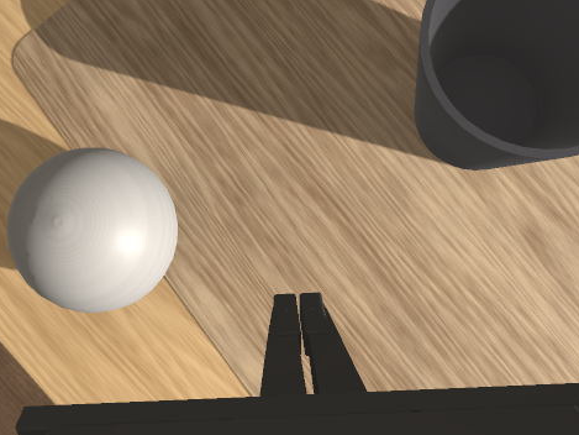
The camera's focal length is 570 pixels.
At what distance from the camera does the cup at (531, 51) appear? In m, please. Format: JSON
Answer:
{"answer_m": 0.269}
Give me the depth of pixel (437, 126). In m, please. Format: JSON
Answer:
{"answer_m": 0.229}
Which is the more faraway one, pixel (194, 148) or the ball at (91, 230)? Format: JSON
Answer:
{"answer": "pixel (194, 148)"}
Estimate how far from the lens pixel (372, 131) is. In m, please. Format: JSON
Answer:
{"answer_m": 0.288}
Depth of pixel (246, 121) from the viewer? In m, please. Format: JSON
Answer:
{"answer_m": 0.292}
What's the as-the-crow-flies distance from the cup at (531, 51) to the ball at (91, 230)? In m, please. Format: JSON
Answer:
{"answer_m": 0.209}
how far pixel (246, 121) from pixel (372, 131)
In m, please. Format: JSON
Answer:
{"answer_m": 0.064}
